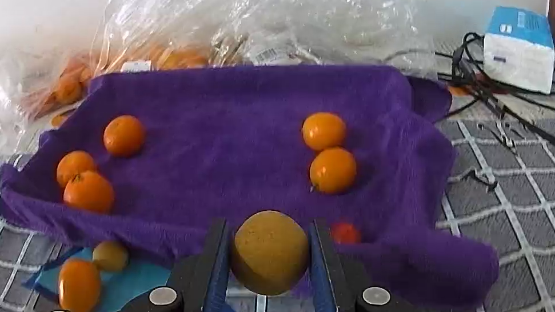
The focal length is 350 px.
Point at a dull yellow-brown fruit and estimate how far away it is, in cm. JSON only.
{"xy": [270, 252], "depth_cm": 10.3}
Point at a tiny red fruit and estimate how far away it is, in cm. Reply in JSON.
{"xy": [344, 232], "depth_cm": 19.7}
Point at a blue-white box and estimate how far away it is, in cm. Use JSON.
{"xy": [519, 47], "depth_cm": 30.3}
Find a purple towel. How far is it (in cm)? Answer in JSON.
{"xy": [228, 117], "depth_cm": 34.4}
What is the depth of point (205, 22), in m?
0.43
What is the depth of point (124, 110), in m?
0.37
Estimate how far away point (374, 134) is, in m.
0.29
